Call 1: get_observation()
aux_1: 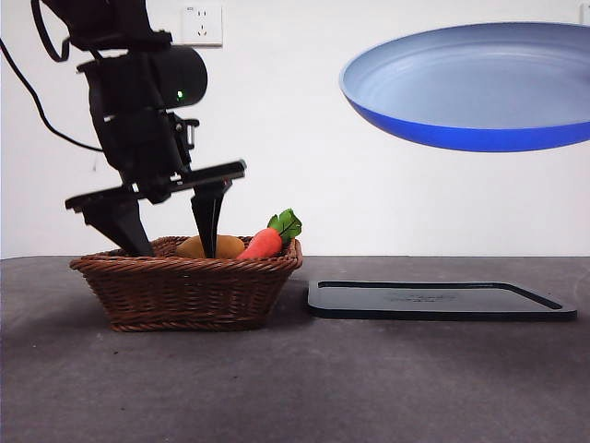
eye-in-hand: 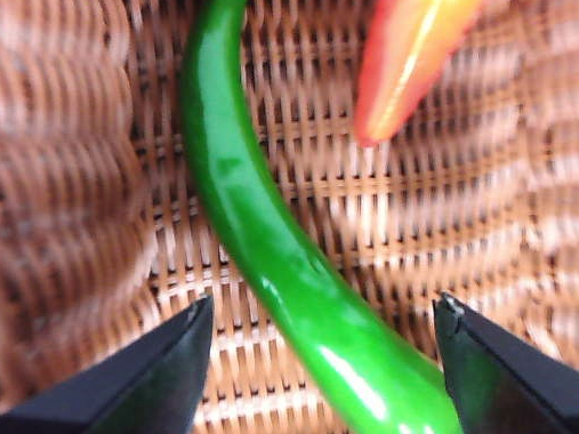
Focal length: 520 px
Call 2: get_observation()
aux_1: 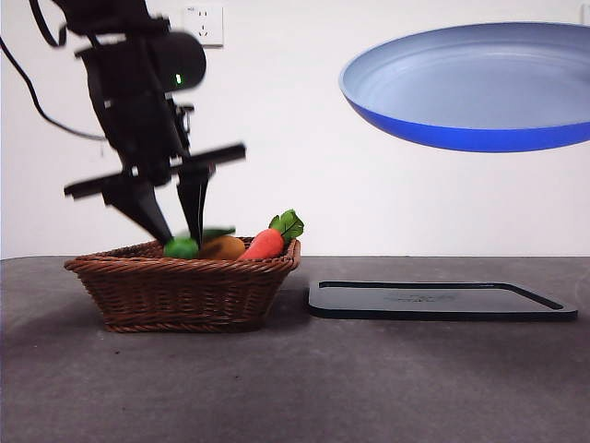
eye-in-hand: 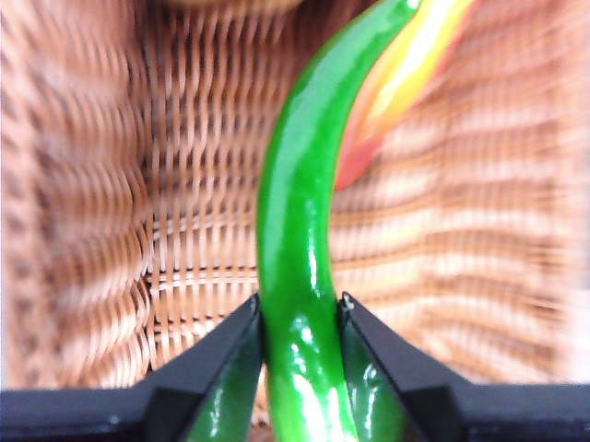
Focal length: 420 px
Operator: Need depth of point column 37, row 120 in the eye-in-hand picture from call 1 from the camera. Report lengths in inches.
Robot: About 4.9 inches.
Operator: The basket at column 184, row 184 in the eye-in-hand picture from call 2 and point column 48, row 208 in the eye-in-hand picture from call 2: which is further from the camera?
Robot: The basket at column 184, row 184 in the eye-in-hand picture from call 2 is the more distant one.
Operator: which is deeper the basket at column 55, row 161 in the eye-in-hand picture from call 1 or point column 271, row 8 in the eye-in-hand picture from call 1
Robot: The farther one is point column 271, row 8 in the eye-in-hand picture from call 1.
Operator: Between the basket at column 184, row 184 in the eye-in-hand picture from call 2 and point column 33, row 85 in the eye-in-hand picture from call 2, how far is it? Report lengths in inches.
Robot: Around 2.7 inches.
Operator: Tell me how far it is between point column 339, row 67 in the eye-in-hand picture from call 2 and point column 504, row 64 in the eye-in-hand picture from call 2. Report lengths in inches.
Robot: Best guess: 3.8 inches.
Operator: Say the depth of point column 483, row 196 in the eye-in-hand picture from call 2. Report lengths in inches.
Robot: Maybe 7.4 inches.
